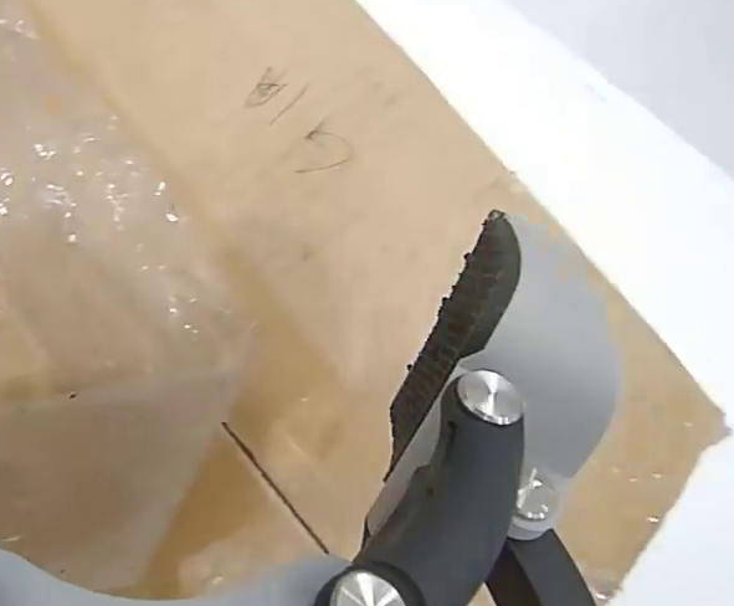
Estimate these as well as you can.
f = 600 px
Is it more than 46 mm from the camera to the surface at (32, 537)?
yes
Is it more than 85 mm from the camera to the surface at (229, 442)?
yes
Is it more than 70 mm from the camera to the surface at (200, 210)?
yes
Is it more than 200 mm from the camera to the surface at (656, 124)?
yes
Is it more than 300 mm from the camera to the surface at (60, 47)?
no
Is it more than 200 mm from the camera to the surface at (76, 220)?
no
